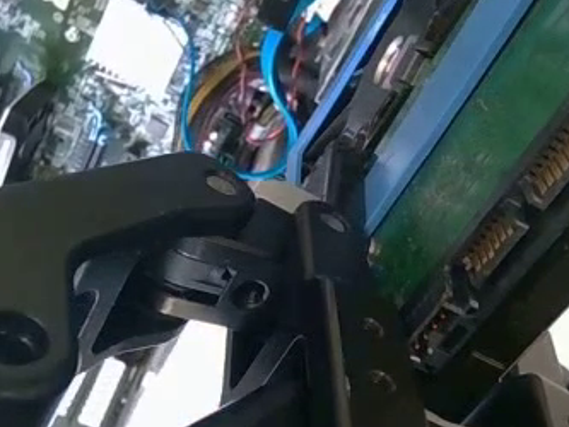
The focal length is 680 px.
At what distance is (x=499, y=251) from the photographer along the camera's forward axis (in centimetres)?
9.9

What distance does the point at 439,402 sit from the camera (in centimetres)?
11.0

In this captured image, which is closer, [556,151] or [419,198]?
[556,151]

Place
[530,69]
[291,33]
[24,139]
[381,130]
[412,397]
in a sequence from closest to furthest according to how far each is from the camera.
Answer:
[412,397], [530,69], [381,130], [291,33], [24,139]

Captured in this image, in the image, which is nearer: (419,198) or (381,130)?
(419,198)

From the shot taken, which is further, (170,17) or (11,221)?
(170,17)

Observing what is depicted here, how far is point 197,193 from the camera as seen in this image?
0.104 m

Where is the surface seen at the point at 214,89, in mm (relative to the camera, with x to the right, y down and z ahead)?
(-33, -60, 338)

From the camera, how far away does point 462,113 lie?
0.120 metres

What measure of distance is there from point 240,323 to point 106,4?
0.318m

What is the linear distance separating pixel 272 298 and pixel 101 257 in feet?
0.092

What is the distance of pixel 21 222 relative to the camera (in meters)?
0.084

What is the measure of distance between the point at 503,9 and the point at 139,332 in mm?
81

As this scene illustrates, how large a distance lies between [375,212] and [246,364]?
0.042 m

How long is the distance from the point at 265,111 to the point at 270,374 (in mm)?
289

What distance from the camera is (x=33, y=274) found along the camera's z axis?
0.078 m

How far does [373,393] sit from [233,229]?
41 mm

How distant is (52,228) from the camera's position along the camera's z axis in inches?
3.37

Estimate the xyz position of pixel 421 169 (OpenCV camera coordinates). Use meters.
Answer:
(0.026, -0.008, 0.126)

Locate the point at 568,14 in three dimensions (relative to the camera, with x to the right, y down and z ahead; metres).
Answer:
(0.043, -0.030, 0.099)

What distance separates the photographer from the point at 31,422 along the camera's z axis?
0.069 meters

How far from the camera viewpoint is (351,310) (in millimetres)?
93

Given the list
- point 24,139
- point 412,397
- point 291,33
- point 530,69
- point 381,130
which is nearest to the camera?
point 412,397
